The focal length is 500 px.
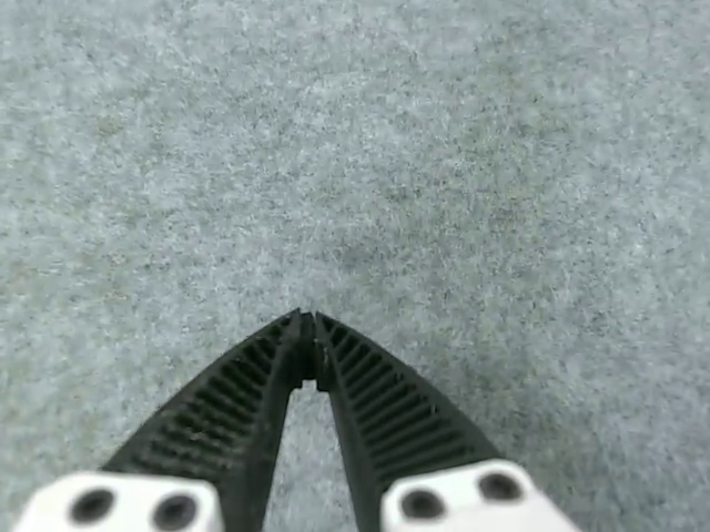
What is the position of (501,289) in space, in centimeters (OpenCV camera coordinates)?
(5.6, 1.1, 18.4)

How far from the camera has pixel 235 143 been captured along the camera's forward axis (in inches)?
7.42

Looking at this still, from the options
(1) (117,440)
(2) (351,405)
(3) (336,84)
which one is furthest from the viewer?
(3) (336,84)

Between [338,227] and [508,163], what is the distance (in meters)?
0.071

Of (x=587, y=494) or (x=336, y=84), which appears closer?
(x=587, y=494)

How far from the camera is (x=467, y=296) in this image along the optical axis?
182mm

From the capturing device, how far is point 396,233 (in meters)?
0.186

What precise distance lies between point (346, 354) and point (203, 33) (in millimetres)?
147

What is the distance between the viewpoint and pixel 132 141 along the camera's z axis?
0.185 m

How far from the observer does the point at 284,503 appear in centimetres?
15.9

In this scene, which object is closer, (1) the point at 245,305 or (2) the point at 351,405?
(2) the point at 351,405

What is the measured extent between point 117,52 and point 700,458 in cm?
25.6

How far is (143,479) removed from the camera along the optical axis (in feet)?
0.252

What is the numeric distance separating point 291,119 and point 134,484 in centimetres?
14.7

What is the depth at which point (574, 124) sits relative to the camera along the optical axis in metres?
0.202

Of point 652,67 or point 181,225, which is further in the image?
point 652,67

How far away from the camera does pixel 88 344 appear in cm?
16.7

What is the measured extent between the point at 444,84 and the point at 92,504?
7.17 inches

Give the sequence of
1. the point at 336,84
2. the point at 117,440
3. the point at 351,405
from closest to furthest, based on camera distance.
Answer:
the point at 351,405 → the point at 117,440 → the point at 336,84

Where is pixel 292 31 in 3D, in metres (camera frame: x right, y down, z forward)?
(-0.022, -0.090, 0.201)

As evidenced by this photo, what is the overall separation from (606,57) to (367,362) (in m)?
0.179

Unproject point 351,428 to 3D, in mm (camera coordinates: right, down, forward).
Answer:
(0, 32, 96)

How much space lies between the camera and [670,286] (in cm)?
18.6
